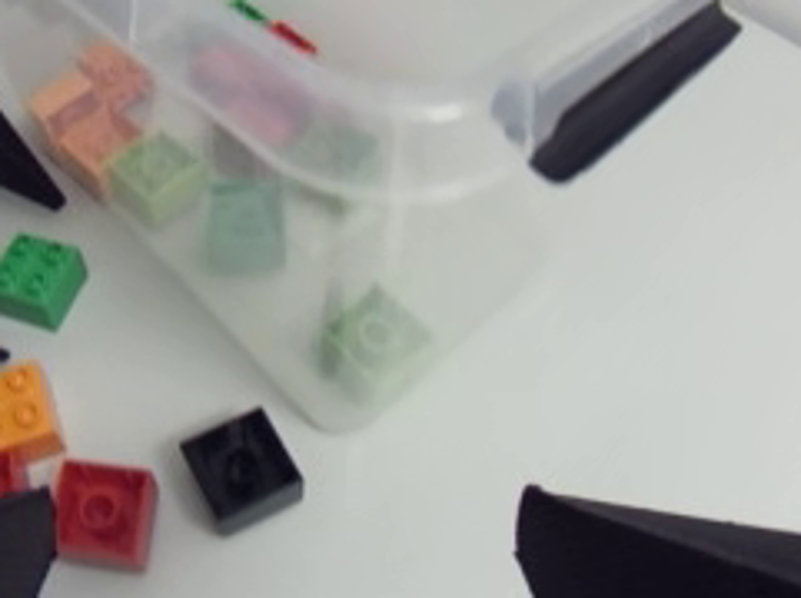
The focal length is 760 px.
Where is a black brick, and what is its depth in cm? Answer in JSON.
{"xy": [244, 460], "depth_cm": 25.5}
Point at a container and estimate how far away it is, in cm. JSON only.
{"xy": [596, 71], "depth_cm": 14.2}
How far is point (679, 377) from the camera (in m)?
0.29
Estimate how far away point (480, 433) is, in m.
0.28
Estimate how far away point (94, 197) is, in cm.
34.0
